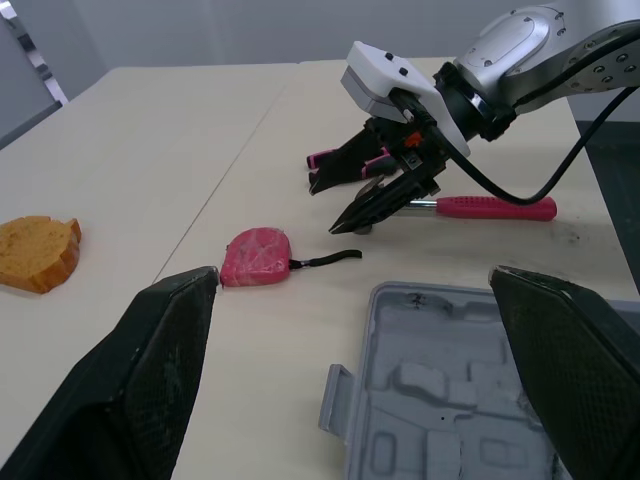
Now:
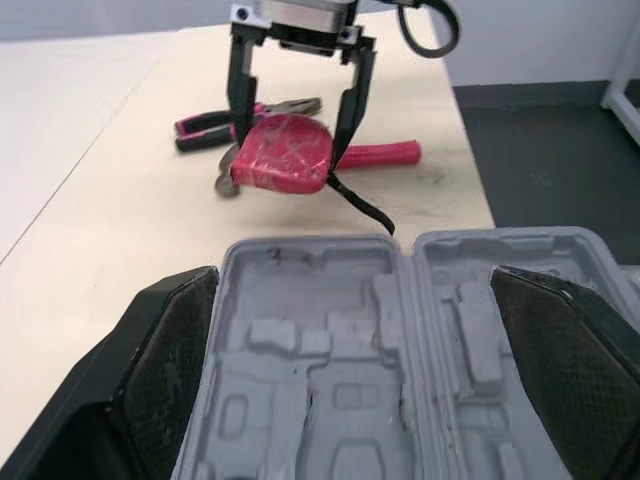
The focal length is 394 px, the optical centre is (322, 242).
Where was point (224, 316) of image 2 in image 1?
[371, 354]
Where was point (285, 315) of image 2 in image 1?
[427, 361]
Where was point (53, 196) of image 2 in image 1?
[199, 214]
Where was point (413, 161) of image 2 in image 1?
[548, 218]
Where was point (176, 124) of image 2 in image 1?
[309, 158]
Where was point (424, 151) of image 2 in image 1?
[559, 208]
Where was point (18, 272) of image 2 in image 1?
hidden
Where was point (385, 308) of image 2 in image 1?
hidden
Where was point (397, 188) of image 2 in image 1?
[531, 244]
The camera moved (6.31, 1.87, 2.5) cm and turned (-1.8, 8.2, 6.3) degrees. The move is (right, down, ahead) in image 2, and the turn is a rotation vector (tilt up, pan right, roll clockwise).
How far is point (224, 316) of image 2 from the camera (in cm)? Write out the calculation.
Same point in image 1: (371, 354)
Lens distortion: small
With the camera's turn undone = (371, 354) rotated by (1.8, -8.2, -6.3) degrees = (325, 337)
Shift in x = 325 - 224 = 101 px
Pixels from centre = 325 - 322 = 3 px
Depth = (focal length × move right - pixels from centre × move ahead) / shift = (394 × 6.31 - 3 × 2.5) / 101 = (2486.14 - 7.5) / 101 = 2478.64 / 101 = 24.5 cm
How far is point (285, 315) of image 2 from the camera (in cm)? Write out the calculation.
Same point in image 1: (427, 361)
Lens distortion: small
With the camera's turn undone = (427, 361) rotated by (1.8, -8.2, -6.3) degrees = (379, 336)
Shift in x = 379 - 285 = 94 px
Pixels from centre = 379 - 322 = 57 px
Depth = (focal length × move right - pixels from centre × move ahead) / shift = (394 × 6.31 - 57 × 2.5) / 94 = (2486.14 - 142.5) / 94 = 2343.64 / 94 = 24.9 cm
